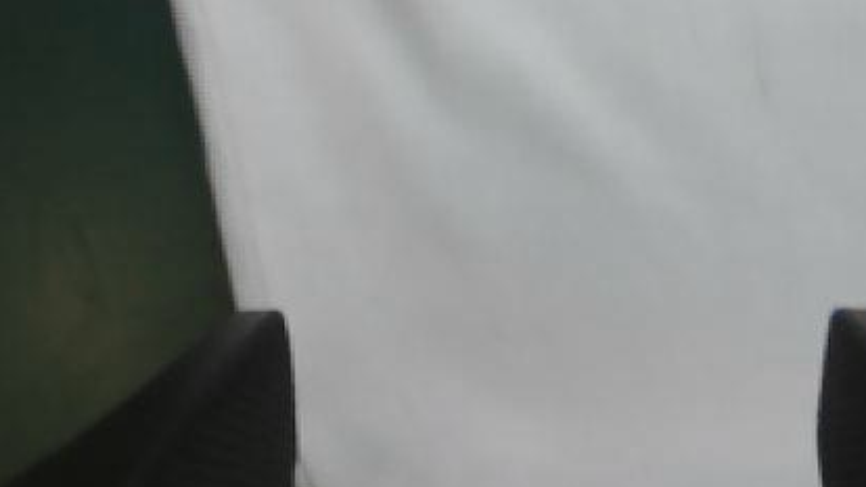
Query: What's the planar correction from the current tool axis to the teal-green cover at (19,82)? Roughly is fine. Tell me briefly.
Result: Adjust 100 mm left and 8 mm up.
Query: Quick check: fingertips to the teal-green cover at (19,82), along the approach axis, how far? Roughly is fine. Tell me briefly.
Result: 84 mm.
